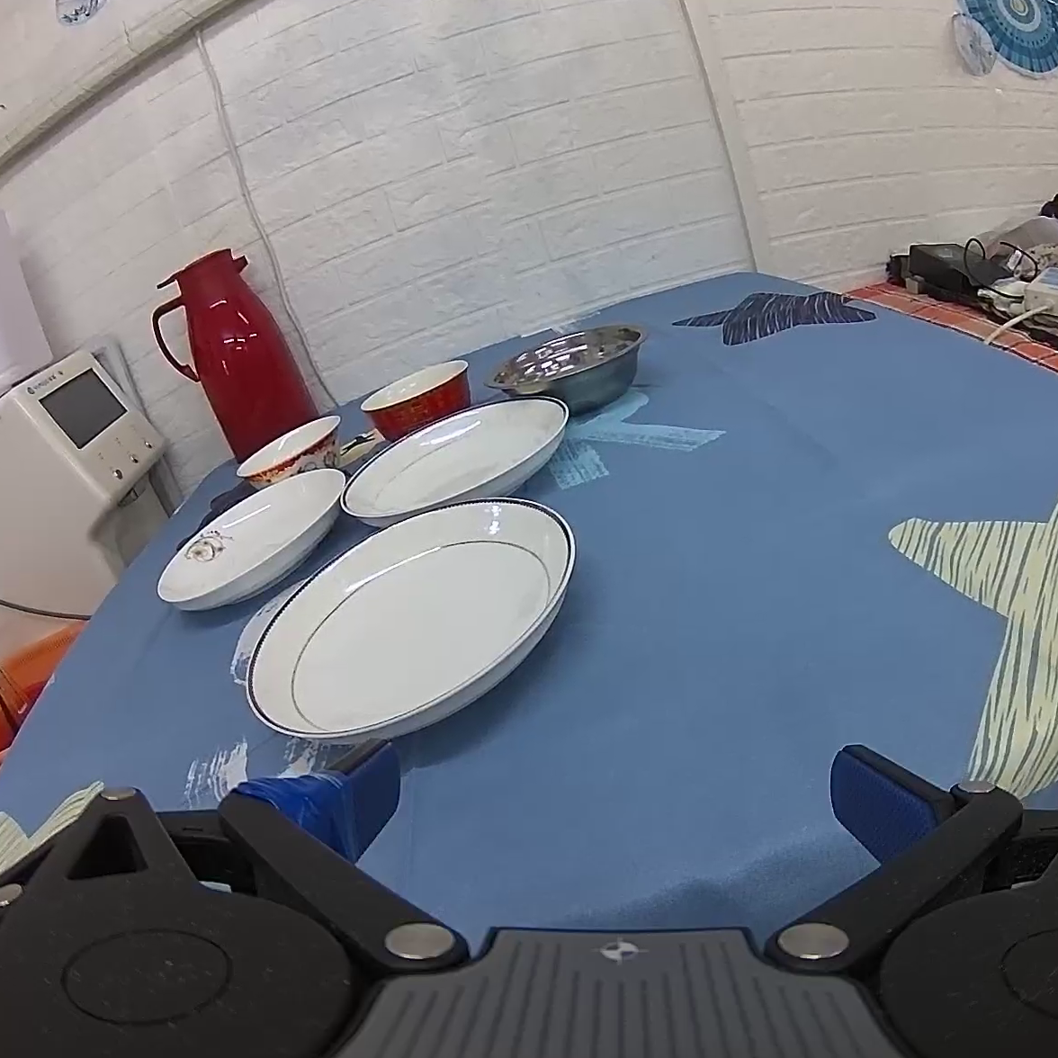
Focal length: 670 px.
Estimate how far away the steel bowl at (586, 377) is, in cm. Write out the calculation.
Real span ≈ 10.9 cm
Edges: (505, 391), (637, 358)
Apparent span = √((637 - 505)² + (391 - 358)²) = 136 px
Depth = focal length · real span / apparent span = 670 · 10.9 / 136 = 53.7 cm
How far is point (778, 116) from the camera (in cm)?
81.8
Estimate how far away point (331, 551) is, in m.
0.461
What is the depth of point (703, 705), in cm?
24.7
